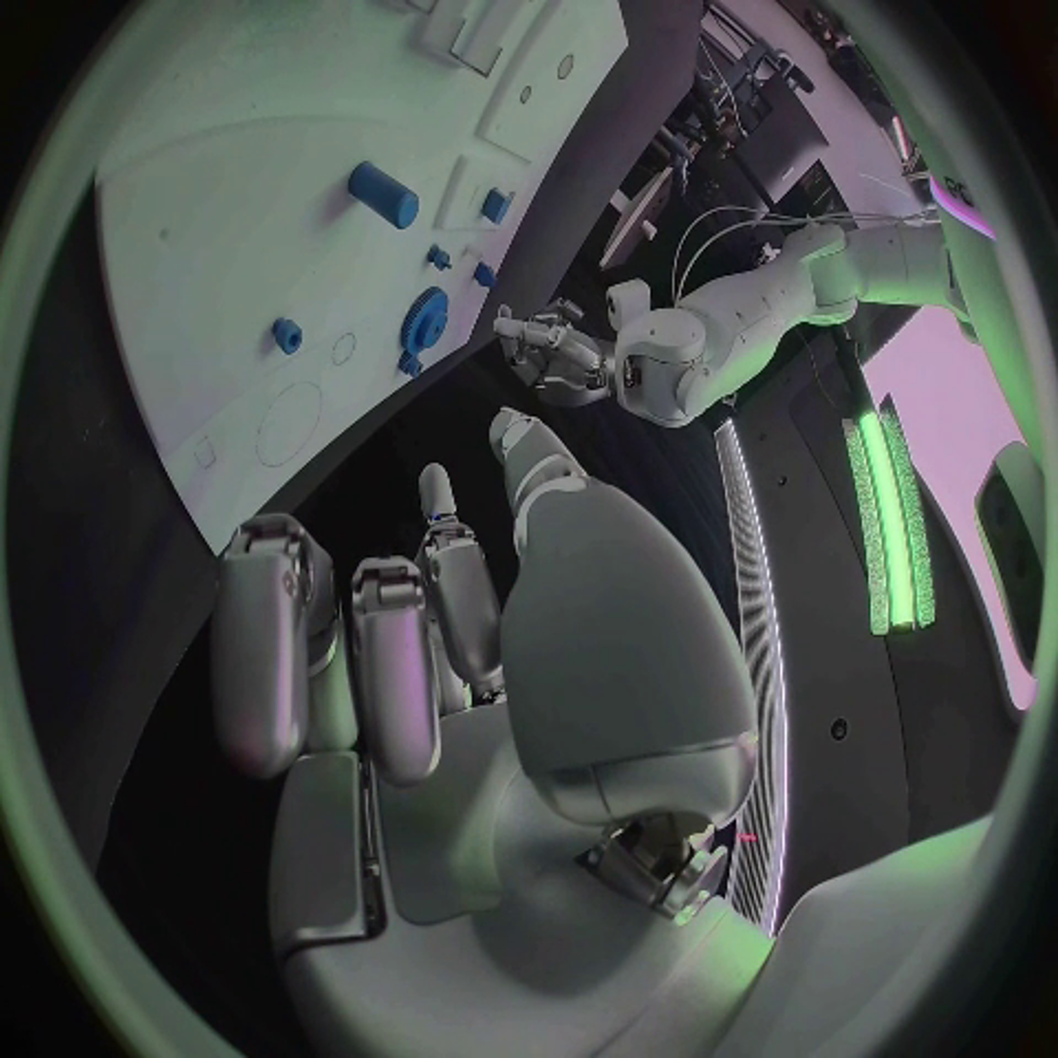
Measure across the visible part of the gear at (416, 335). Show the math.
True size ≈ 7.2 cm
Endpoints: (399, 362), (444, 294)
Size in pixels = √((444 − 399)² + (362 − 294)²) = 82 px
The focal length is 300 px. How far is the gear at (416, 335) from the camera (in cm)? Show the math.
Distance from the camera = focal length × true size ÷ size in pixels = 300 × 7.2 ÷ 82 = 26.3 cm
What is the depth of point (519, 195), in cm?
23.6
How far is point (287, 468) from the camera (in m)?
0.200
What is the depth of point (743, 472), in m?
1.935
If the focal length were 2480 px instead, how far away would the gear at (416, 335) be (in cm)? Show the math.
Distance from the camera = focal length × true size ÷ size in pixels = 2480 × 7.2 ÷ 82 = 217.8 cm
